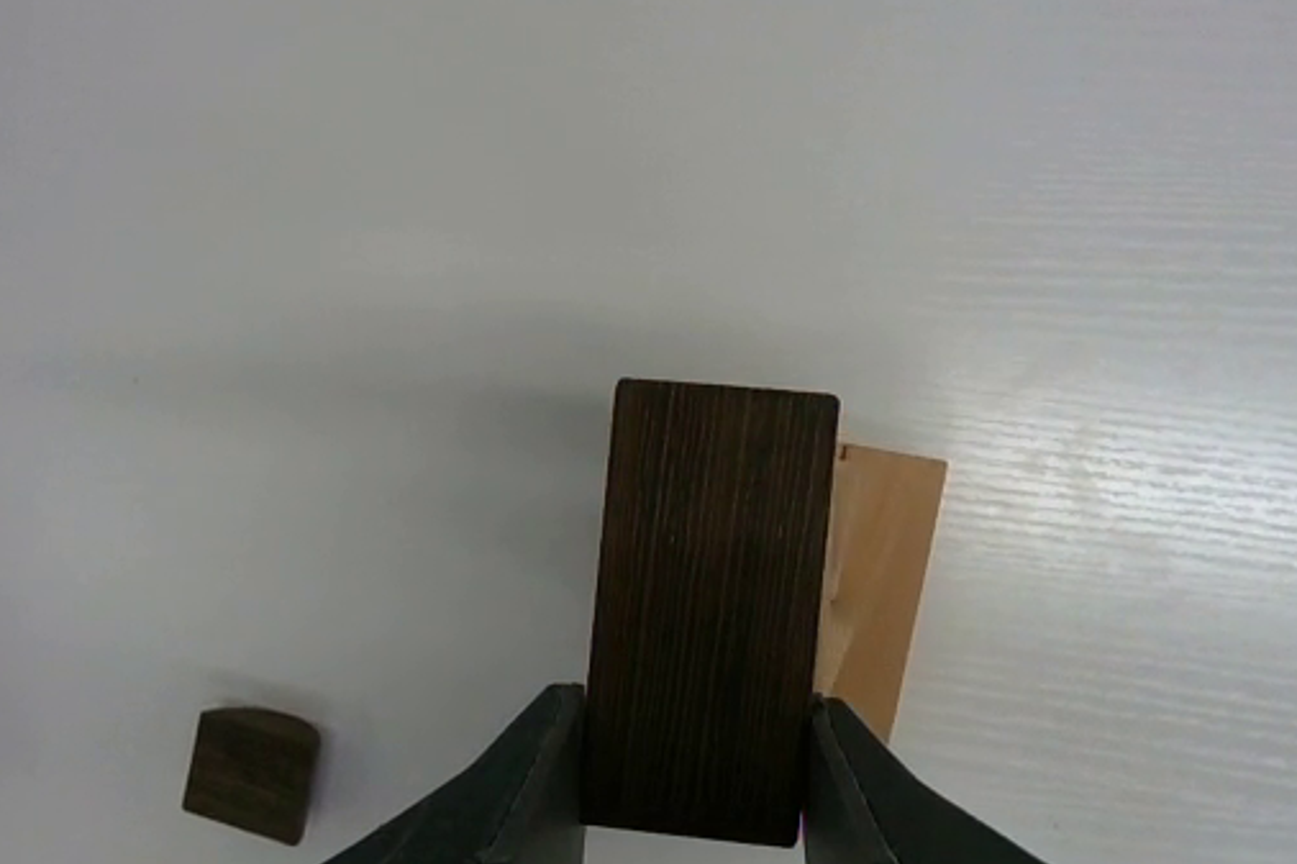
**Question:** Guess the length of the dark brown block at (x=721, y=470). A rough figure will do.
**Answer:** 0.06 meters

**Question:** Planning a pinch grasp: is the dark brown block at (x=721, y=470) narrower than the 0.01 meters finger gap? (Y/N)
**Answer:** N

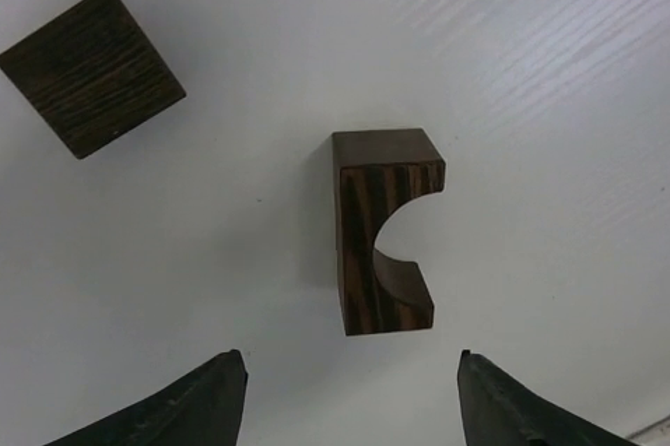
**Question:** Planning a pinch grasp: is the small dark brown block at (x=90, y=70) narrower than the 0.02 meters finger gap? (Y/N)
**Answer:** N

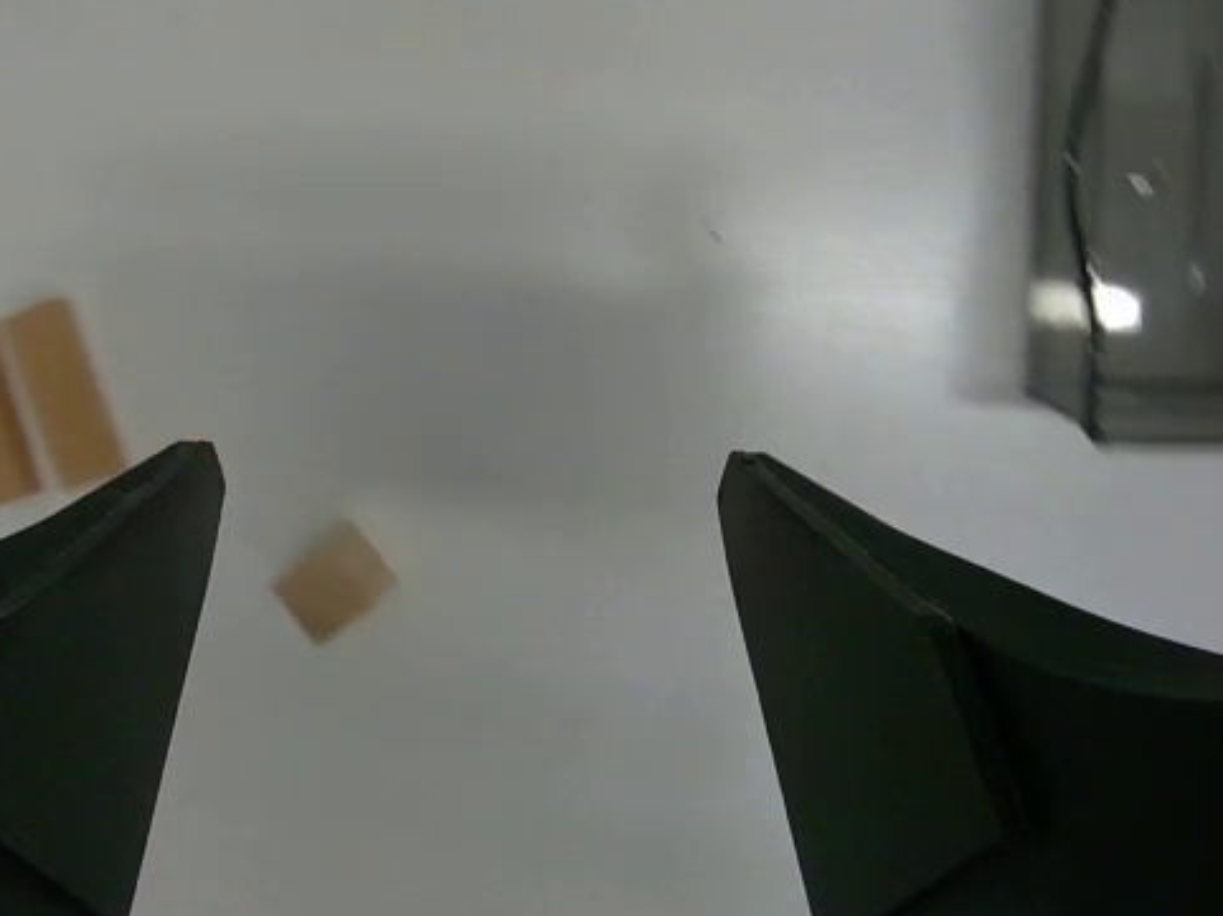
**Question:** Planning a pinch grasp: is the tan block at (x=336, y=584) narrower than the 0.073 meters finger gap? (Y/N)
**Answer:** Y

